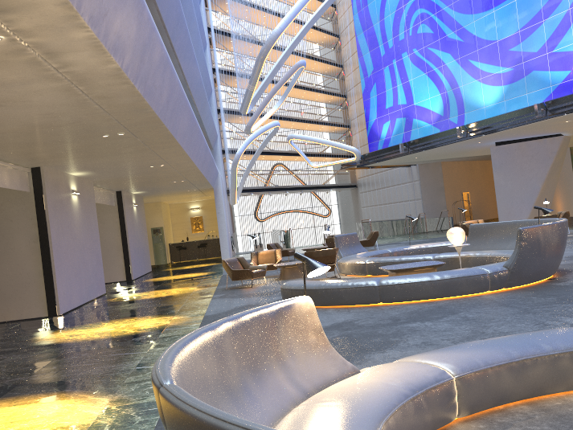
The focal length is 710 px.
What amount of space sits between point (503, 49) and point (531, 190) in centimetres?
693

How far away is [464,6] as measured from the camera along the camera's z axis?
32657mm

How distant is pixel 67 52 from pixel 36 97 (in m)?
2.09

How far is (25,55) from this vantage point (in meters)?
6.91

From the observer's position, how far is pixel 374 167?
4473 cm

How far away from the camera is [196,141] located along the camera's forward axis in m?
18.5

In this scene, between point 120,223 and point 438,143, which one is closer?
point 120,223

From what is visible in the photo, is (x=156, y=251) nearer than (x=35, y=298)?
No

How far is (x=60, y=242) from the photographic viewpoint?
659 inches

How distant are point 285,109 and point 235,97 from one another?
6.44 meters

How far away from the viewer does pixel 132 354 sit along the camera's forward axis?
951 centimetres

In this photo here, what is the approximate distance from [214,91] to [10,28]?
39692mm

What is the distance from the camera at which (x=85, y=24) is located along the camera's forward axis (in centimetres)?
619

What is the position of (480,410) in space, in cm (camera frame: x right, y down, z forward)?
(136, 137, 505)

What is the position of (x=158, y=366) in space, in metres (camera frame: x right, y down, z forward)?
(-0.53, 0.63, 2.90)

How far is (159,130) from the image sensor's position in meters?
12.9

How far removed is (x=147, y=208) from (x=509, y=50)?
20.3 meters

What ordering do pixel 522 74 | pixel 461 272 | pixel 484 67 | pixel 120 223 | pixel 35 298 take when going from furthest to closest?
1. pixel 484 67
2. pixel 522 74
3. pixel 120 223
4. pixel 35 298
5. pixel 461 272

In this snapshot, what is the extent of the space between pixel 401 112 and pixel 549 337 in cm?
3405

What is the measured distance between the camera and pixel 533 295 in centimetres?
1083

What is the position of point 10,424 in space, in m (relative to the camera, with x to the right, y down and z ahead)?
(-2.50, 1.90, 6.29)

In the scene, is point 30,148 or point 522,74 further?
point 522,74

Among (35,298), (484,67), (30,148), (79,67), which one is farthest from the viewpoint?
(484,67)
